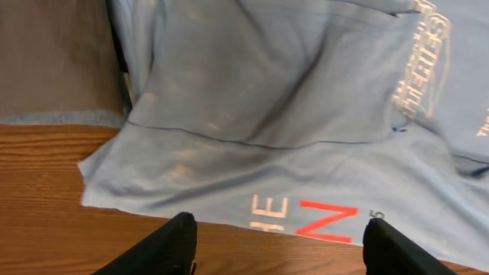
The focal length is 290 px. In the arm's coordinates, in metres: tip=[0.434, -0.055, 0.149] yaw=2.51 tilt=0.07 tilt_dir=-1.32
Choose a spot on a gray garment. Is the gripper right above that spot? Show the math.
Gray garment: at (310, 115)
Where the gripper would land: (291, 89)
Offset right in the image ≈ 0.017 m
Offset up in the image ≈ -0.021 m
Image right, in the arm's axes = (cos(yaw), sin(yaw)) = (cos(2.51), sin(2.51)) = (-0.807, 0.590)
Image up, in the arm's axes = (-sin(yaw), cos(yaw)) = (-0.590, -0.807)
Move = offset right × image right + offset up × image up = 0.017 × (-0.807, 0.590) + (-0.021) × (-0.590, -0.807) = (-0.001, 0.027) m
Target = tip + move = (0.434, -0.055) + (-0.001, 0.027) = (0.433, -0.028) m
Length of the move = √((-0.001)² + 0.027²) = 0.027 m
Lined up (within 0.02 m)? 0.027 ≥ 0.02, so no
